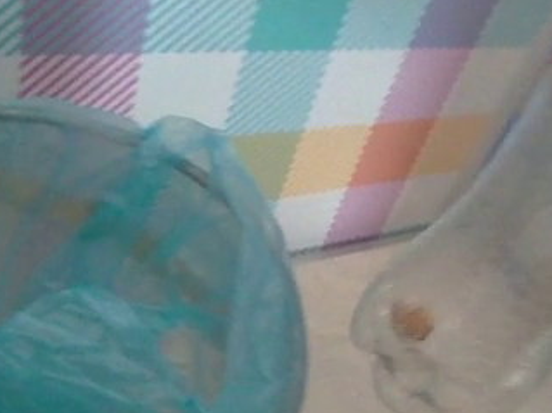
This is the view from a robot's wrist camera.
[INFO] point [38, 284] z distance from camera (metres): 0.430
[INFO] depth to point [87, 220] (metres): 0.407
[INFO] depth to point [270, 362] (metres): 0.301
[INFO] point [220, 54]–point [324, 289] distance (metres): 0.303
[INFO] point [324, 289]-point [551, 277] closer to camera: point [551, 277]
[INFO] point [220, 54] distance from viewpoint (metres): 0.540
